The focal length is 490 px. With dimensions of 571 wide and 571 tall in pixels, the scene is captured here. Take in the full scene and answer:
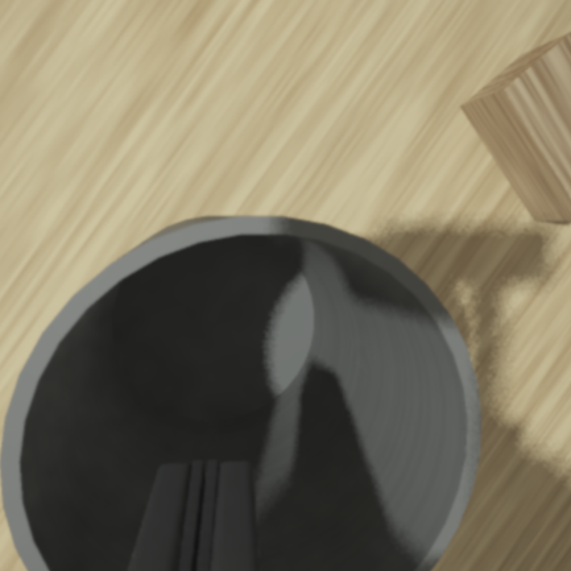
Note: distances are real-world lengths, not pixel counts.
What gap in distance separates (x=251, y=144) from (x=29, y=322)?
10.9cm

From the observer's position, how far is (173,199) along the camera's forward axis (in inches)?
7.41

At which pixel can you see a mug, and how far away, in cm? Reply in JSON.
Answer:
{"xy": [257, 388], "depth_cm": 20.2}

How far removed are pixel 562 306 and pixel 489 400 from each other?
56 millimetres

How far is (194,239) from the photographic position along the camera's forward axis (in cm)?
7.9

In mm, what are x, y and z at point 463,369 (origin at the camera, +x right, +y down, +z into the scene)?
(34, 16, 93)

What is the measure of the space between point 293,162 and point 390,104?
4.8cm

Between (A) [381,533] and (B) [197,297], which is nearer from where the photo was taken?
(A) [381,533]

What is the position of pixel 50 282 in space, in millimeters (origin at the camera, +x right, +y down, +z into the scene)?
(-89, -1, 183)

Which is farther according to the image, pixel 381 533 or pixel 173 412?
pixel 173 412

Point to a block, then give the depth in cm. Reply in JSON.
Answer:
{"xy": [555, 132], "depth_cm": 18.6}

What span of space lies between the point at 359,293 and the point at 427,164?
4.02 inches

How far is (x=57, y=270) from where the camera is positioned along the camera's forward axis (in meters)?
0.183

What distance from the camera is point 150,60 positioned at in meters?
0.179

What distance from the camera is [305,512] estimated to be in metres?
0.132

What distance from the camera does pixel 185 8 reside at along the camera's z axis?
0.589 feet

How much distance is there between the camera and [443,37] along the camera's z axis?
202 mm

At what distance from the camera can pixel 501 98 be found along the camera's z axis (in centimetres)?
18.3
